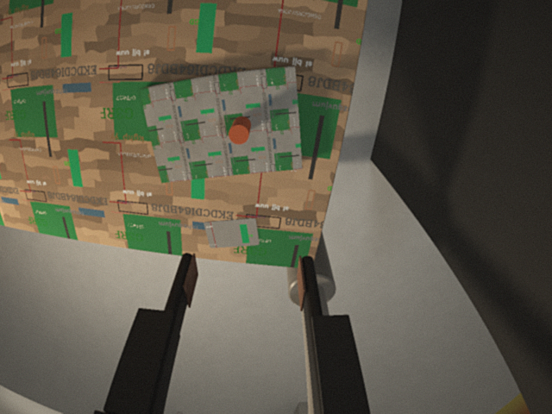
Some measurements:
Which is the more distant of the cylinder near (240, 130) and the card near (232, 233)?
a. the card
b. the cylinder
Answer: a.
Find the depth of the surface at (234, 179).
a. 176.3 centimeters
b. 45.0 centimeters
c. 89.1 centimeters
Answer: b.
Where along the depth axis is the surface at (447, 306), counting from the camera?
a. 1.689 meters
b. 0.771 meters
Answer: a.
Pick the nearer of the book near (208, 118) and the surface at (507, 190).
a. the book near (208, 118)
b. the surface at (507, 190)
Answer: a.
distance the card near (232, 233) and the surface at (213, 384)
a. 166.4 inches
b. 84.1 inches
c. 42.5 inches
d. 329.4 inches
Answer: b.
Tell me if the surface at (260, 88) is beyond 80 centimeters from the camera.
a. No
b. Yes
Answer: a.
